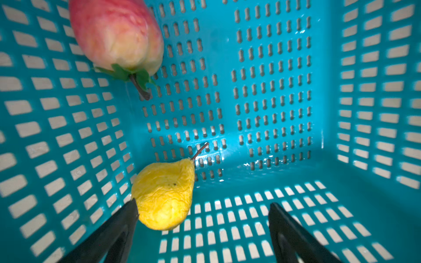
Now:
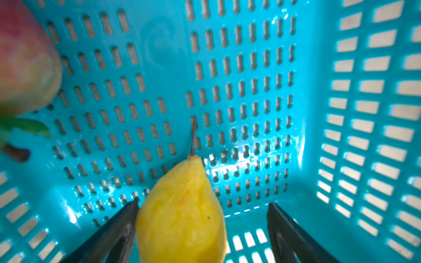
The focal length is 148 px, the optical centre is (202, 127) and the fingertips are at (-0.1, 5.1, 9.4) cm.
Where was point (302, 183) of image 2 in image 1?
[324, 150]
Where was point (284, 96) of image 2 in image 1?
[304, 74]
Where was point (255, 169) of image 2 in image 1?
[282, 135]
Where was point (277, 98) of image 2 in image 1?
[299, 76]
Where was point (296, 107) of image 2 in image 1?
[315, 84]
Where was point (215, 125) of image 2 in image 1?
[251, 96]
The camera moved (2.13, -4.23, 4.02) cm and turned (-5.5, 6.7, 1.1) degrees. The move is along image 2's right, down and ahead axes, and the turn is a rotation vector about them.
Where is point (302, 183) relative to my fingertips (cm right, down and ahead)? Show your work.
In image 1: (324, 150)
Lens distortion: small
With the camera's turn undone = (324, 150) rotated by (5.5, -6.7, -1.1) degrees = (297, 132)
Disparity in y = 132 − 183 = -51 px
Pixels from centre = 132 − 127 = 5 px
Depth = (focal length × move down − pixels from centre × move ahead) / disparity = (148 × (-4.23) − 5 × 4.02) / (-51) = (-626.04 − 20.1) / (-51) = -646.14 / (-51) = 12.7 cm
Right of the camera ≈ 8.7 cm
Down from the camera ≈ 4.6 cm
From the fingertips = (right, down, depth) − fingertips = (8.7, 4.6, 12.7) − (-0.1, 5.1, 9.4) = (8.8, -0.5, 3.3) cm
Would closing now pinch that exact spot? no
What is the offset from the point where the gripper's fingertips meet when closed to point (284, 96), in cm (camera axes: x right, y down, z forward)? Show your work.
In image 1: (304, 74)
Lens distortion: small
With the camera's turn undone = (304, 74) rotated by (5.5, -6.7, -1.1) degrees = (282, 60)
Disparity in y = 60 − 96 = -36 px
Pixels from centre = 60 − 127 = -67 px
Depth = (focal length × move down − pixels from centre × move ahead) / disparity = (148 × (-4.23) − (-67) × 4.02) / (-36) = (-626.04 − (-269.34)) / (-36) = -356.7 / (-36) = 9.9 cm
Right of the camera ≈ 5.6 cm
Down from the camera ≈ -1.9 cm
From the fingertips = (right, down, depth) − fingertips = (5.6, -1.9, 9.9) − (-0.1, 5.1, 9.4) = (5.7, -7.0, 0.5) cm
Would closing now pinch that exact spot? no
